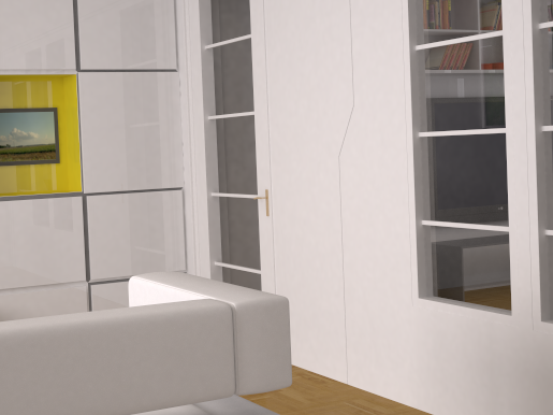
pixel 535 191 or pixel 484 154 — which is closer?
pixel 535 191

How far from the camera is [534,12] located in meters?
3.82

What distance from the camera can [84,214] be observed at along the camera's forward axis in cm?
636

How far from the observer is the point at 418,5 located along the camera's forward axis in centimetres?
446

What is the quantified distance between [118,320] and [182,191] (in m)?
4.28

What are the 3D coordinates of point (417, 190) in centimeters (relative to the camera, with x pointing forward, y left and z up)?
(452, -66, 8)

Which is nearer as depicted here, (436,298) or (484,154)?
(484,154)

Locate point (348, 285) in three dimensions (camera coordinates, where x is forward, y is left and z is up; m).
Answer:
(5.04, -0.37, -0.41)

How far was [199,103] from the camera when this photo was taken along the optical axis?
21.0 ft

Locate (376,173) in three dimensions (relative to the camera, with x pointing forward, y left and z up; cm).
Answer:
(476, -49, 17)

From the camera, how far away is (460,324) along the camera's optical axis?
4.30m

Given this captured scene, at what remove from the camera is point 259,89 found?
5.68 meters

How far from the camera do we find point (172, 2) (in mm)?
6612

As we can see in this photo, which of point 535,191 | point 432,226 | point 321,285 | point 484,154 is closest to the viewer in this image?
point 535,191

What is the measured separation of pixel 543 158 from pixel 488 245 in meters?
0.50

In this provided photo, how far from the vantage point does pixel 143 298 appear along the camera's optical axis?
3.18 meters

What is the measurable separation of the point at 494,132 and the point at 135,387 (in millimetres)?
2206

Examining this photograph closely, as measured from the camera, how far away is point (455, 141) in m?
4.31

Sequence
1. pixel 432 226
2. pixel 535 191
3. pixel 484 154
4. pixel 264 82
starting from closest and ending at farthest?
pixel 535 191 < pixel 484 154 < pixel 432 226 < pixel 264 82

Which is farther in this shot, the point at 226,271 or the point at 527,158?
the point at 226,271

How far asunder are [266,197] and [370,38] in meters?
1.34

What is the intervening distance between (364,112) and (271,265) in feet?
4.28

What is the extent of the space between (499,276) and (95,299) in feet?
10.4
